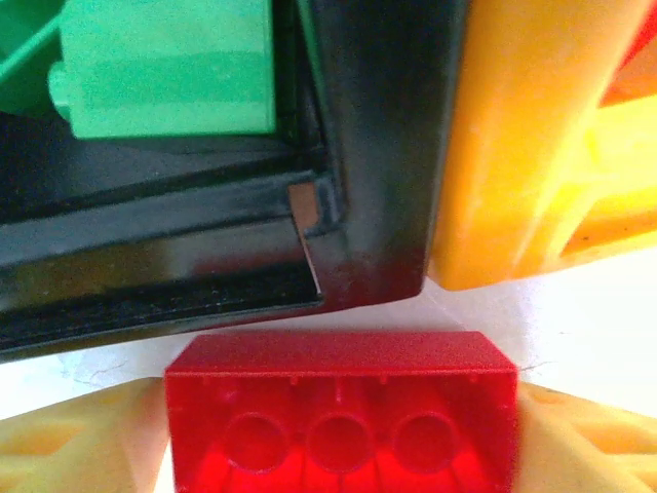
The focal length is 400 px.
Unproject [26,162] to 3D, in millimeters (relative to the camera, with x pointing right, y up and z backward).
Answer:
(-65, 19, -87)

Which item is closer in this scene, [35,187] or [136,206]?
[136,206]

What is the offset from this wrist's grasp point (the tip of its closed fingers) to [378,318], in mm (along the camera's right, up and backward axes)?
(12, 19, -1)

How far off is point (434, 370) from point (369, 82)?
0.188 ft

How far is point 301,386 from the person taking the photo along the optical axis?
7.3 cm

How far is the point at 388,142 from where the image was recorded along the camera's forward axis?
0.033 meters

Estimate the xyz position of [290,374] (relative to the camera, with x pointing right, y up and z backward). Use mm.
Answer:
(-6, -23, -72)

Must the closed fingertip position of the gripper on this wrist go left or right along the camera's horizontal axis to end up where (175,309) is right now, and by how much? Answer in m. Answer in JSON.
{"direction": "left", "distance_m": 0.023}

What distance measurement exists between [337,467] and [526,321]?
5.5 centimetres

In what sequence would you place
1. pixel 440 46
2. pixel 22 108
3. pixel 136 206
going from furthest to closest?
pixel 22 108, pixel 136 206, pixel 440 46

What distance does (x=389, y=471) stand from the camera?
0.073 metres

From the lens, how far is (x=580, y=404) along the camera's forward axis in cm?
7.4

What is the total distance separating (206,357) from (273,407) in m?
0.017

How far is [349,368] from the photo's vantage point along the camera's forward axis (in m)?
0.073

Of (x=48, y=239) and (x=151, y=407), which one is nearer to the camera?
(x=48, y=239)

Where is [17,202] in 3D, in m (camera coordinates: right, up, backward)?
(-0.068, 0.010, -0.088)

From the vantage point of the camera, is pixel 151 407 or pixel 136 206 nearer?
pixel 136 206

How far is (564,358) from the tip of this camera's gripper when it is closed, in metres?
0.057

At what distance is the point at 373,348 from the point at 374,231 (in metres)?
0.045

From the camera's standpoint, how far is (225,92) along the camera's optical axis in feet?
0.176

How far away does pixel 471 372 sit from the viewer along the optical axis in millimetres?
71

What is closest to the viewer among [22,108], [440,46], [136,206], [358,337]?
[440,46]

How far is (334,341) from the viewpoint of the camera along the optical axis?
88 mm

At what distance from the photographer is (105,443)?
0.064 meters
